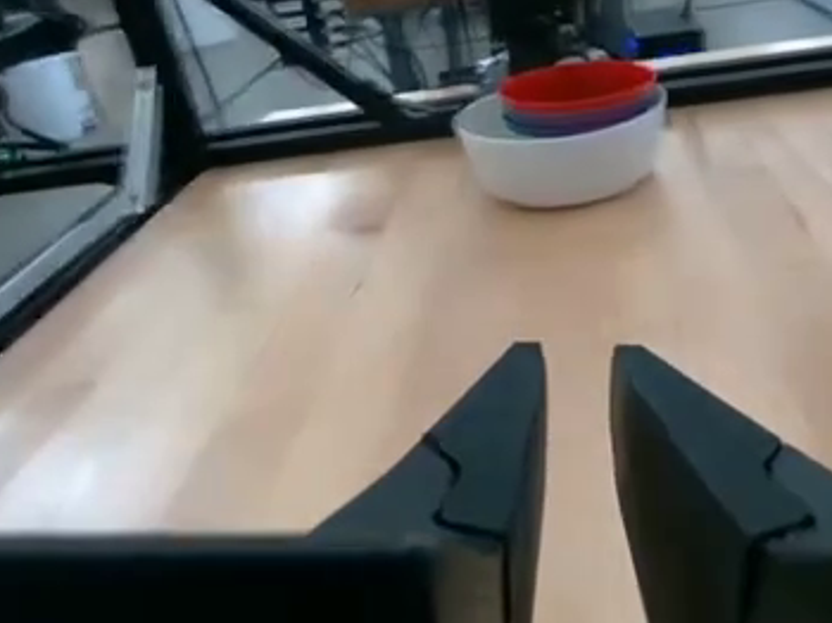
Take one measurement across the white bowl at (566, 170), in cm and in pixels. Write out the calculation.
Real size ~ 13.8 cm
Edge pixels: (468, 154), (658, 146)
Apparent size = sqrt((658 - 468)**2 + (154 - 146)**2) = 190 px
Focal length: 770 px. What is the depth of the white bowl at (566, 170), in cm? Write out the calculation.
Distance = focal length * real size / apparent size = 770 * 13.8 / 190 = 55.9 cm
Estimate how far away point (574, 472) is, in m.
0.323
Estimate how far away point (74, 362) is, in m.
0.470
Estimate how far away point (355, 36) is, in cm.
202.5
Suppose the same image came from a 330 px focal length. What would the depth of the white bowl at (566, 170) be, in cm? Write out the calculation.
Distance = focal length * real size / apparent size = 330 * 13.8 / 190 = 24.0 cm
